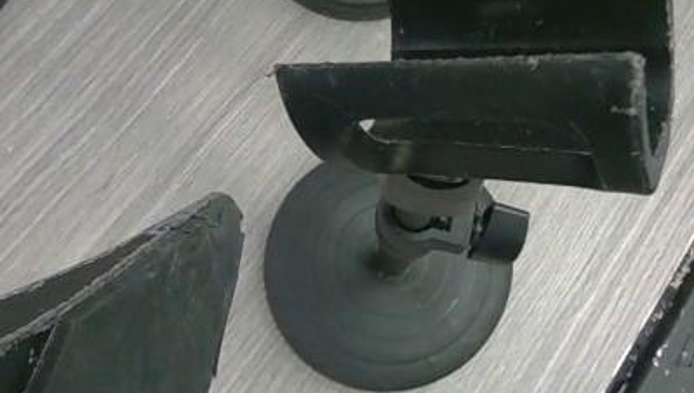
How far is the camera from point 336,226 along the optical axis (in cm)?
35.1

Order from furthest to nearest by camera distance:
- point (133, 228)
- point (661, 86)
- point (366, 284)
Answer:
point (133, 228) → point (366, 284) → point (661, 86)

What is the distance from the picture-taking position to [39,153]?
376mm

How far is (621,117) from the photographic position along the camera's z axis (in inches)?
2.91

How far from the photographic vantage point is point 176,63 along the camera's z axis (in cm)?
38.6

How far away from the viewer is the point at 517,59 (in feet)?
0.264

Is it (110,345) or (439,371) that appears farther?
(439,371)

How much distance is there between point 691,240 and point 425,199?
0.232m

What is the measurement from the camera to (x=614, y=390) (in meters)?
0.358

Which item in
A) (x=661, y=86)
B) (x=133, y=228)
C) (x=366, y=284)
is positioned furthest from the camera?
(x=133, y=228)

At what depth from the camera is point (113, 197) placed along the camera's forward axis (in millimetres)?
373

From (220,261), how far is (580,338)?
260 mm

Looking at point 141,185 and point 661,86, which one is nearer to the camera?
point 661,86

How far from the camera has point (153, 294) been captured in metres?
0.119

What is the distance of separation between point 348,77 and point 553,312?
29.6 centimetres

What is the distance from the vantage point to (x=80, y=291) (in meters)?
0.105

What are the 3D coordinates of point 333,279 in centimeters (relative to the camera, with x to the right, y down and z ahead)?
(-0.4, 3.6, 34.6)

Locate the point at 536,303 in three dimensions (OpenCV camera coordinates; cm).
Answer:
(9.3, 5.2, 36.4)

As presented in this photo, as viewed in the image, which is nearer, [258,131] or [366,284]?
[366,284]

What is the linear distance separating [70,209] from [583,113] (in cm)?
33.0

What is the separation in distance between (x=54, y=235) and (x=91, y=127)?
52 mm

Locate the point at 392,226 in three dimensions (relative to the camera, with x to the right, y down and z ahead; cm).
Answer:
(1.4, 0.9, 22.7)

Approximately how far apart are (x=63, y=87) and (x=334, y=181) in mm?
138
